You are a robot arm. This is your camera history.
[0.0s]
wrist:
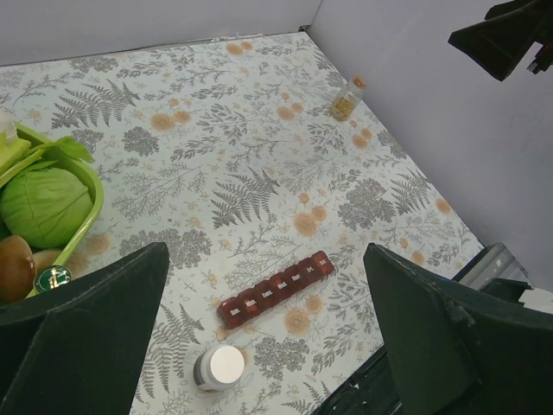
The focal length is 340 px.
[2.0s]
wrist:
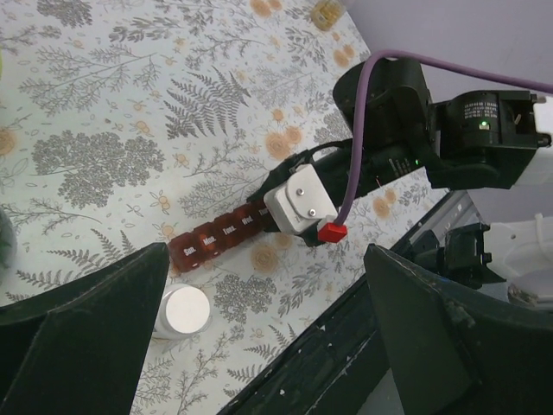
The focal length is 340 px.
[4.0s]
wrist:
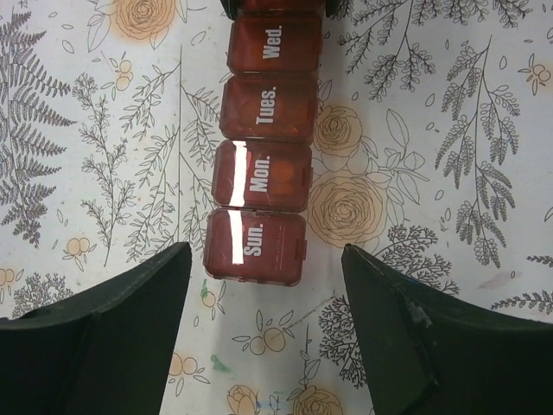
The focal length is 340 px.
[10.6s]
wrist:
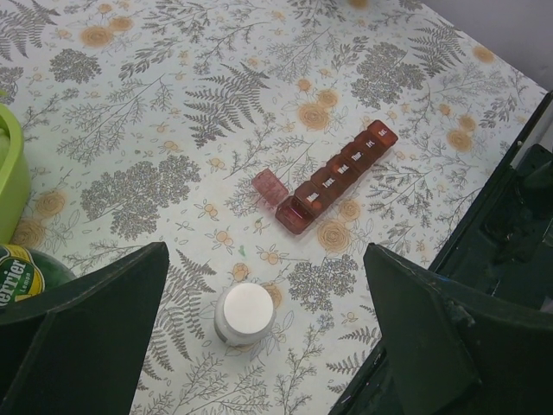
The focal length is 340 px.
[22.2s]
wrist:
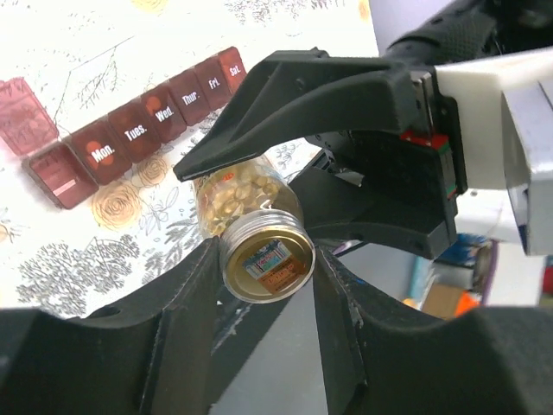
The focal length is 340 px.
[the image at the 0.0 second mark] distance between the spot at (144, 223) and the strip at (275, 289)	0.22 meters
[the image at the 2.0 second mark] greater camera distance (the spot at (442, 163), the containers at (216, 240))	the containers at (216, 240)
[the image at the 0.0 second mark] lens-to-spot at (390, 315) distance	0.12 meters
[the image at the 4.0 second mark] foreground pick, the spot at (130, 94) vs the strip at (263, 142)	the strip at (263, 142)
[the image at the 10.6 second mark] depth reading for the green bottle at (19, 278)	0.21 meters
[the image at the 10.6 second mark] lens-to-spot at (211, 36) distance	0.49 meters
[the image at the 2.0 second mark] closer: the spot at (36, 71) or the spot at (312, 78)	the spot at (36, 71)
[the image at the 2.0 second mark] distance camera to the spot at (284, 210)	0.27 meters
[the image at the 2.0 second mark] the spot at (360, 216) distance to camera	0.56 meters
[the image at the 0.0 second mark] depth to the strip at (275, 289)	0.50 meters
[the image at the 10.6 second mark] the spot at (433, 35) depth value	0.58 meters
